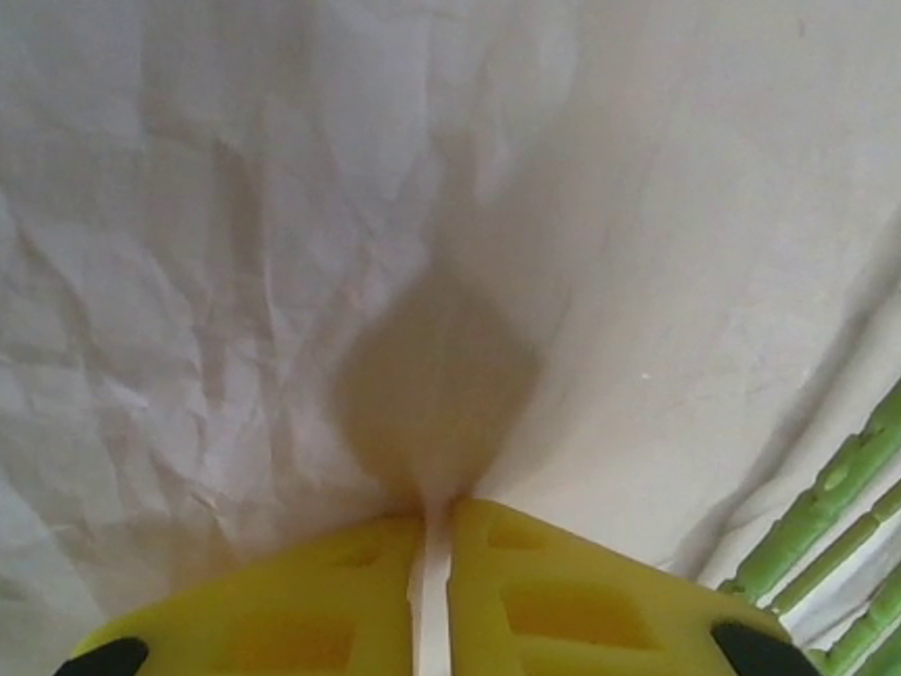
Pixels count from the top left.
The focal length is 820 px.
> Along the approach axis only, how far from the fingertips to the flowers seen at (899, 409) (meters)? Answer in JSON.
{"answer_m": 0.035}
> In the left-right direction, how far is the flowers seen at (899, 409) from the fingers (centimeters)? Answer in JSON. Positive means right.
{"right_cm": 7.5}
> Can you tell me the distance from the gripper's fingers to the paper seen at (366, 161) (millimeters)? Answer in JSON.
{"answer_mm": 52}
